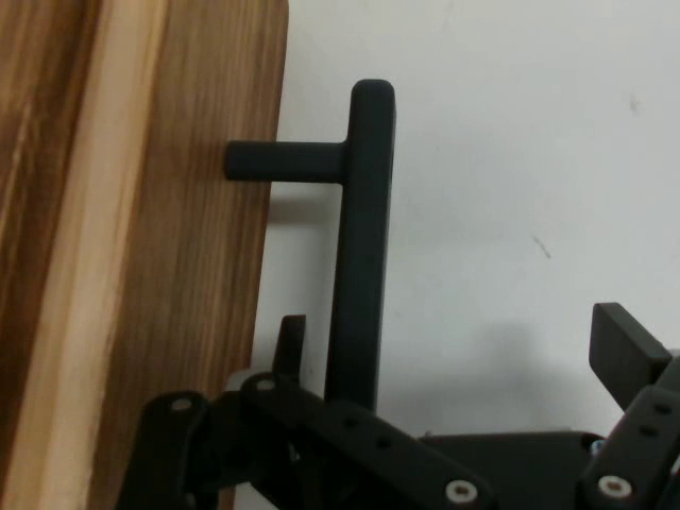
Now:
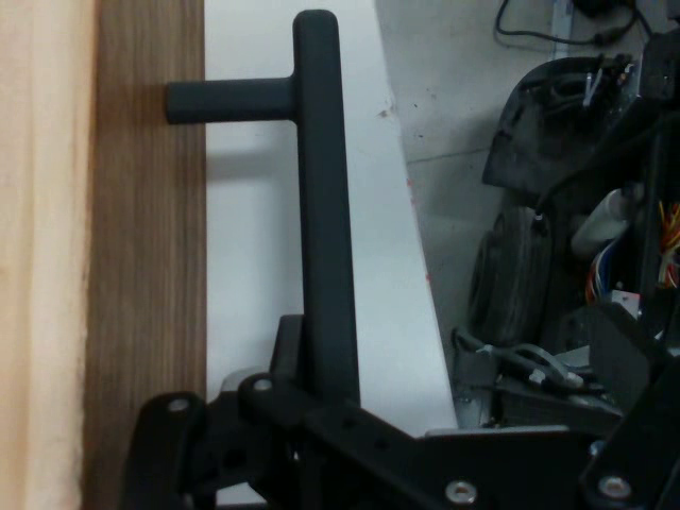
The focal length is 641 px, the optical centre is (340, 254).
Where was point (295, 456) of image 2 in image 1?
moved
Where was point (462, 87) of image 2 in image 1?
out of view
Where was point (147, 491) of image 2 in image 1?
on the gripper
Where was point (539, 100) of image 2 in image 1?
out of view
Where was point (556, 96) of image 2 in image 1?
out of view
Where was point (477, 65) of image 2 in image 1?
out of view
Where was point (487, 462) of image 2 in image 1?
on the gripper
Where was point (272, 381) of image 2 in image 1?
on the gripper
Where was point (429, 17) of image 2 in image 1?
out of view
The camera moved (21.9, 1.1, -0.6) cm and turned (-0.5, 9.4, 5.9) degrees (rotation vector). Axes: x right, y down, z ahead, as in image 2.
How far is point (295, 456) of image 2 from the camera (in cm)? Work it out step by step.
Same point in image 1: it moved, so can't triangulate
Depth by eye ≈ 12.3 cm
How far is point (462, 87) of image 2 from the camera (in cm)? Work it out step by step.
Same point in image 1: out of view, so can't triangulate
Depth by eye ≈ 83.5 cm
